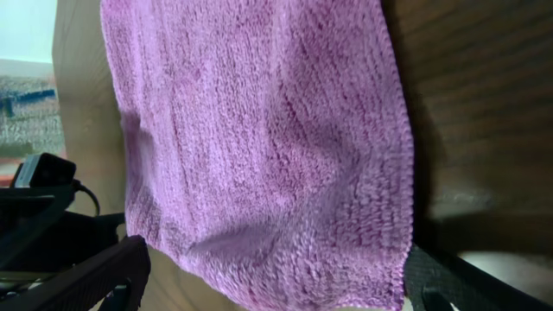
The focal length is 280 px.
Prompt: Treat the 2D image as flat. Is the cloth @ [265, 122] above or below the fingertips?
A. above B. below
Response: A

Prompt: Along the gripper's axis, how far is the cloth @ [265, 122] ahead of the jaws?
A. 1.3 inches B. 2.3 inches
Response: B

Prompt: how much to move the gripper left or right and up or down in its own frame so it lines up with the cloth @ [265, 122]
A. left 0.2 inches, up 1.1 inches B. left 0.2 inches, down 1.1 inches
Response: A

